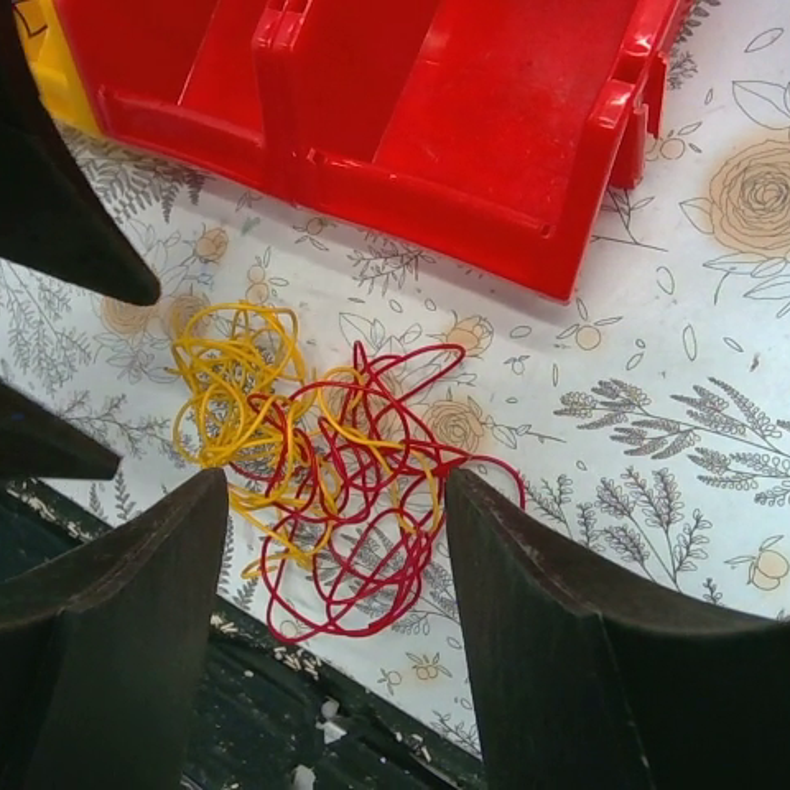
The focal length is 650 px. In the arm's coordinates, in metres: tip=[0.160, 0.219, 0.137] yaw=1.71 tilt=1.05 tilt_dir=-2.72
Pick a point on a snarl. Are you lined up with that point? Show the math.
Snarl: pixel (326, 453)
Where the gripper would land if lowered vertically: (472, 481)
Offset right in the image ≈ -0.064 m
Offset up in the image ≈ 0.012 m
Image right, in the arm's axes = (cos(yaw), sin(yaw)) = (cos(1.71), sin(1.71)) = (-0.139, 0.990)
Image up, in the arm's axes = (-sin(yaw), cos(yaw)) = (-0.990, -0.139)
Move = offset right × image right + offset up × image up = -0.064 × (-0.139, 0.990) + 0.012 × (-0.990, -0.139) = (-0.003, -0.065) m
Goal = tip + move = (0.160, 0.219) + (-0.003, -0.065) = (0.157, 0.154) m
Length of the move = √((-0.003)² + (-0.065)²) = 0.065 m
Lined up (within 0.02 m)? 0.065 ≥ 0.02, so no
